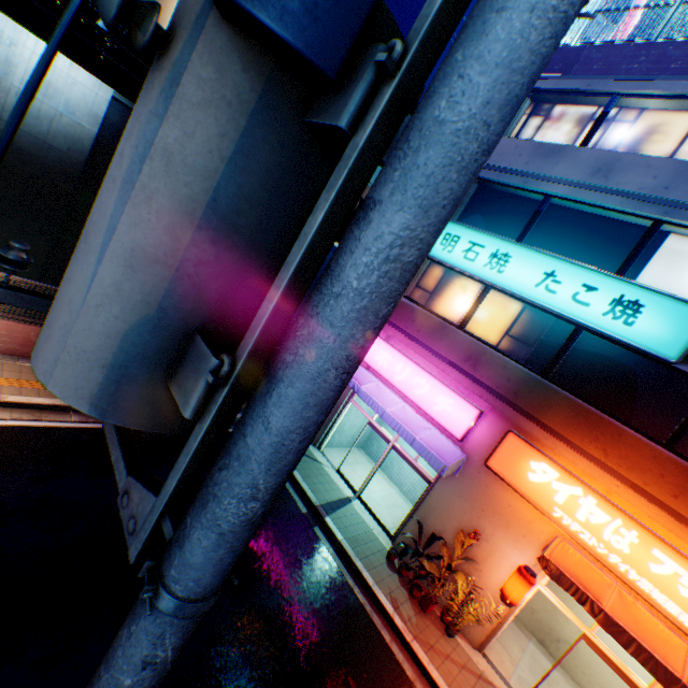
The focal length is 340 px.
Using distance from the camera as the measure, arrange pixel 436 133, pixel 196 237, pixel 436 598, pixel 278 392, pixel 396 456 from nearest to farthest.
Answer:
pixel 436 133
pixel 278 392
pixel 196 237
pixel 436 598
pixel 396 456

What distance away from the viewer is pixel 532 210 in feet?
35.2

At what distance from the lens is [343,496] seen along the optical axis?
462 inches

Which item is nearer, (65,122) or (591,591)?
(591,591)

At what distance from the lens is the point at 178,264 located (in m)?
1.10

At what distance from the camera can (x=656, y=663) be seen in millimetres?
6312

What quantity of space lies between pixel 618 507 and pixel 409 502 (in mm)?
7604

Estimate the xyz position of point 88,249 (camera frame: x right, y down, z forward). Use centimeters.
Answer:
(-85, -31, 115)

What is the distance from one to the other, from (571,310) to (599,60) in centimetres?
746

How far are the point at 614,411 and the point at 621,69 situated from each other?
365 inches

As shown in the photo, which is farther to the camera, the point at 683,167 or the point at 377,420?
the point at 377,420

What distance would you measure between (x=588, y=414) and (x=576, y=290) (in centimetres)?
311

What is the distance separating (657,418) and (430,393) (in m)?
5.37

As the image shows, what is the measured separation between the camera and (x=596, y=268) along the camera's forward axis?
30.6 ft

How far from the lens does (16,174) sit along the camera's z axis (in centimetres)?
1534

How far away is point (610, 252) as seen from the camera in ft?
30.2

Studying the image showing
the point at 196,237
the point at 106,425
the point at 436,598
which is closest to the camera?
the point at 196,237

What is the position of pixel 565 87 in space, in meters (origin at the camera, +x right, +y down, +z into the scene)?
(6.61, -7.63, 10.24)

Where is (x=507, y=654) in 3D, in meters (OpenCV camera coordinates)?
(4.45, 8.41, 9.33)

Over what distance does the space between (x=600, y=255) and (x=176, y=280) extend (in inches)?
446

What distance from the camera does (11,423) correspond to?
7.73 m

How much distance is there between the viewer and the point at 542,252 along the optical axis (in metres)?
9.53

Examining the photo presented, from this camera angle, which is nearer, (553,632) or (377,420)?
(553,632)
